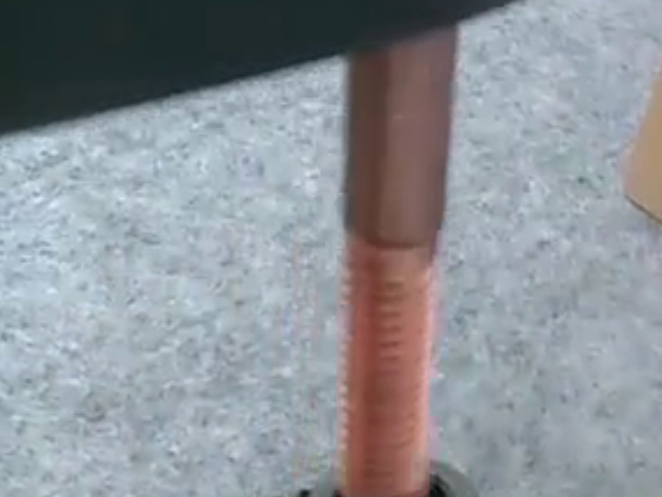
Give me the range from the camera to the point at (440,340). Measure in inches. 12.2 in.
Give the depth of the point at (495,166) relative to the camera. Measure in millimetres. 359 mm.
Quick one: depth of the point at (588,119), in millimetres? 376 mm.
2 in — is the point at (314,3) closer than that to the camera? No.
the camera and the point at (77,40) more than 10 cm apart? No.
